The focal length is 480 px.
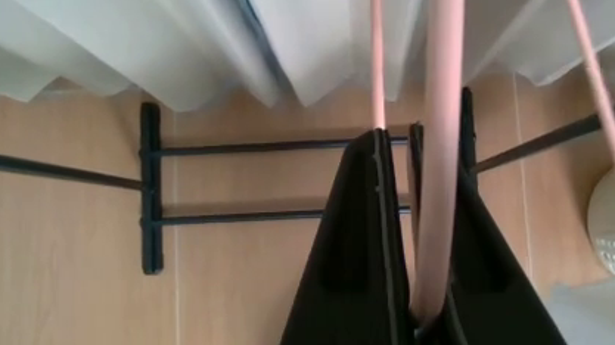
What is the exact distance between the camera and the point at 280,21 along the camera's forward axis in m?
0.665

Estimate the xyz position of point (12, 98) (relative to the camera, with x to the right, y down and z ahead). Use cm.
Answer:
(-70.3, -17.9, 123.1)

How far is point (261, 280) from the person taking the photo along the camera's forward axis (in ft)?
3.757

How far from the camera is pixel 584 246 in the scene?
107.7cm

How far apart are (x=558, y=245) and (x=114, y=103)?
3.692 feet

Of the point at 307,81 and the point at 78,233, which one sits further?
the point at 78,233

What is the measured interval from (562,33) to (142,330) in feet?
3.600

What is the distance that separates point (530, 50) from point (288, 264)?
2.372 feet

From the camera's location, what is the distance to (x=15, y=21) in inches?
29.77

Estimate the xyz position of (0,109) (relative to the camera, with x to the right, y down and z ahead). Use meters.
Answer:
(-0.750, -0.155, 1.267)

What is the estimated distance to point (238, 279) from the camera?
1150 millimetres

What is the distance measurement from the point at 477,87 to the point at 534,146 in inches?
20.56

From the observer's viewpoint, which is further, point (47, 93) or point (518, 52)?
point (47, 93)

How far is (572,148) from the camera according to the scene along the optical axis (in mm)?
1109

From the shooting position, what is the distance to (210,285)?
115.3 centimetres

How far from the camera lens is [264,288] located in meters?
1.142

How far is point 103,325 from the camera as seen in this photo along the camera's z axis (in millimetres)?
1157

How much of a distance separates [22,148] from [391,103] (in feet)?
2.955

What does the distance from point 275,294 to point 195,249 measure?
21.4 cm

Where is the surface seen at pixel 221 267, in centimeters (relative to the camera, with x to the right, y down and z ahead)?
(-19.6, 22.1, 115.7)
